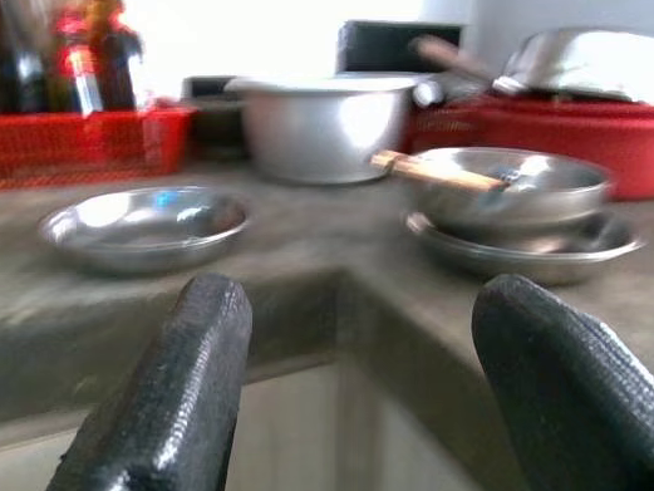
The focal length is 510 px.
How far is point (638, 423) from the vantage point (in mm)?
59

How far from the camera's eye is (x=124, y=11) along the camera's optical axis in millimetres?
604

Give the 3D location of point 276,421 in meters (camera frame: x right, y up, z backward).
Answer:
(-0.040, -0.140, -0.405)

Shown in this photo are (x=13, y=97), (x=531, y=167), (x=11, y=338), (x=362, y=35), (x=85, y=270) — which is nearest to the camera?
(x=11, y=338)

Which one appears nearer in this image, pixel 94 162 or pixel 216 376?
pixel 216 376

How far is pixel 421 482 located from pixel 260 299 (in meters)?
0.170

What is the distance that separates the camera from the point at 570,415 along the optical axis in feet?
0.222

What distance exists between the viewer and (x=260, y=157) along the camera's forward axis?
63.3 centimetres

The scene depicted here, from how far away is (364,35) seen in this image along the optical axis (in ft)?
3.060

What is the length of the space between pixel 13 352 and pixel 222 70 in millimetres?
665

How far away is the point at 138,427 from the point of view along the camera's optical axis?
5.7 cm

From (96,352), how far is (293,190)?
329 mm

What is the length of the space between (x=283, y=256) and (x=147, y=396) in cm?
33.9

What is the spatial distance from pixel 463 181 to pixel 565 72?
0.310m

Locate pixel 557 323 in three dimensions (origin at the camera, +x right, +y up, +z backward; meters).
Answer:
(0.034, -0.012, -0.076)

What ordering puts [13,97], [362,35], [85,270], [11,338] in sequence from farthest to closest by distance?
[362,35]
[13,97]
[85,270]
[11,338]

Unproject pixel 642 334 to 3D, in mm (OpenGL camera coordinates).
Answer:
(179, -51, -292)

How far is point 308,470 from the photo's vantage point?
43.9 centimetres

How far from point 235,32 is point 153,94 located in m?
0.266

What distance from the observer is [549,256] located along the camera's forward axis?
0.320 metres

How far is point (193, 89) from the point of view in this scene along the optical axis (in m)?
0.853

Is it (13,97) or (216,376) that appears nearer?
(216,376)
